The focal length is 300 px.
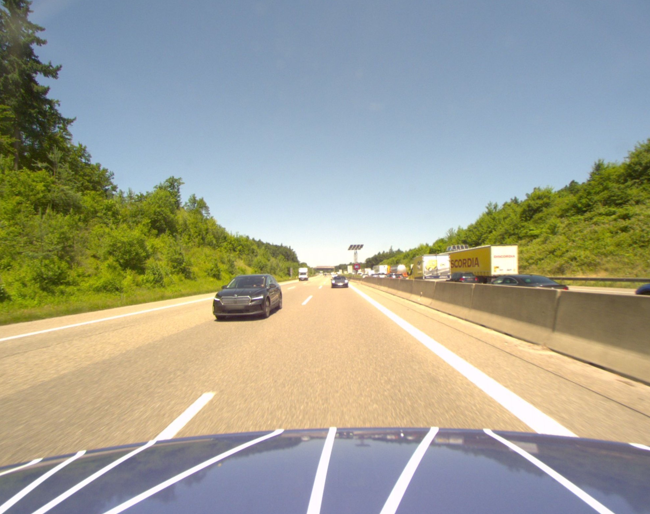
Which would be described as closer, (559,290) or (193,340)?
(193,340)

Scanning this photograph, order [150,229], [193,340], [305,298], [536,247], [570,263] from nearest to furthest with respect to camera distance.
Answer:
1. [193,340]
2. [305,298]
3. [570,263]
4. [536,247]
5. [150,229]

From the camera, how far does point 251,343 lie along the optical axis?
24.3 ft

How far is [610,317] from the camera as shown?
14.4ft

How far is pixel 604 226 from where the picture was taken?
105 feet

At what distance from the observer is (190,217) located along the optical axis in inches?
2127

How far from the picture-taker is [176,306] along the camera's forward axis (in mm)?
17538

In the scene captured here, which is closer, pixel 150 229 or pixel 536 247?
pixel 536 247

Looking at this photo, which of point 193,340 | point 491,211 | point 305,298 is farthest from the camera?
point 491,211

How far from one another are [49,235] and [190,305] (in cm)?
1243

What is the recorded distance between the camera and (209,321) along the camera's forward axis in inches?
435

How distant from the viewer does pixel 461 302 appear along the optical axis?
974 centimetres

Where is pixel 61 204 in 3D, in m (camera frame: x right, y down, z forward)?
(-24.19, -4.71, 28.78)

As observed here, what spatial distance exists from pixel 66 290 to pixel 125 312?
6.99m

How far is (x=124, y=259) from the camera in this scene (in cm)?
2634

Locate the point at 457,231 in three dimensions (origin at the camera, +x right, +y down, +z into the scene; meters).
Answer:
(34.85, -6.44, 78.35)

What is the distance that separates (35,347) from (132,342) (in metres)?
2.34

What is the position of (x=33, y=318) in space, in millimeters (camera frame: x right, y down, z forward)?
(-11785, 2516, 12369)

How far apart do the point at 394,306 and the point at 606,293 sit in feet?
48.0

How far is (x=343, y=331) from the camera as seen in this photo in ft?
27.5

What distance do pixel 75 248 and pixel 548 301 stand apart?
2659 cm

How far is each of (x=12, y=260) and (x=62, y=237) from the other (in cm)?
293

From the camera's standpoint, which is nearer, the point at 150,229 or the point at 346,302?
the point at 346,302
